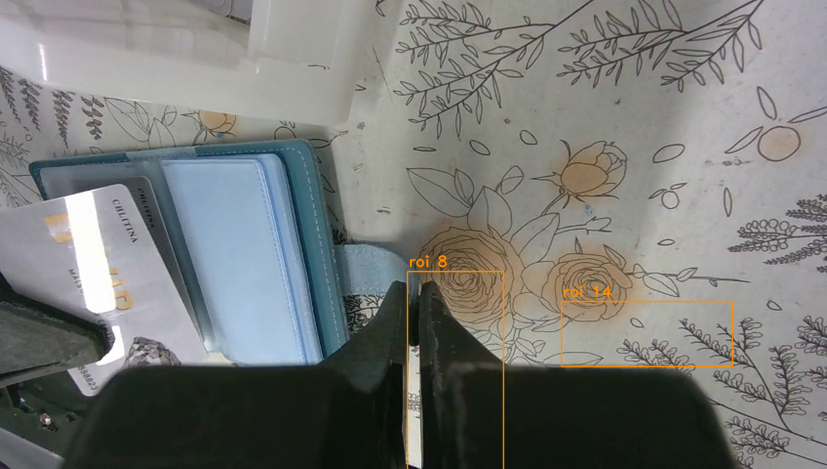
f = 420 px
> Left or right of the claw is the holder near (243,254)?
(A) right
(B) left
B
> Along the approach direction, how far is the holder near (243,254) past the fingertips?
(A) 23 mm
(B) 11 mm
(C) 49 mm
A
